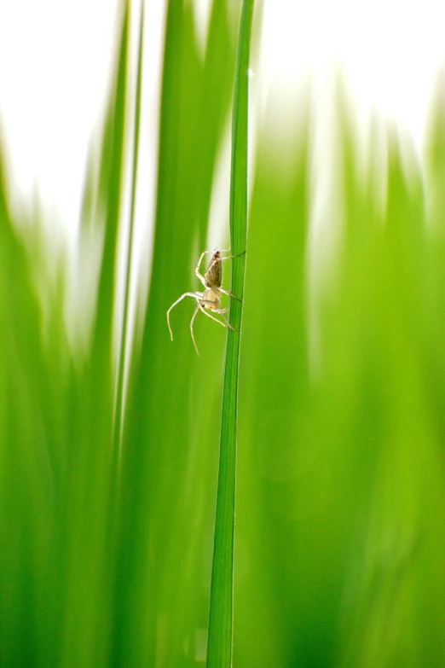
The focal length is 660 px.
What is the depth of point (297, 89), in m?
0.112
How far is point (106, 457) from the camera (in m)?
0.109
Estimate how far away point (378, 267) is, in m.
0.111
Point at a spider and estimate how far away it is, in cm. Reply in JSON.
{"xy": [208, 293], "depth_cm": 10.7}
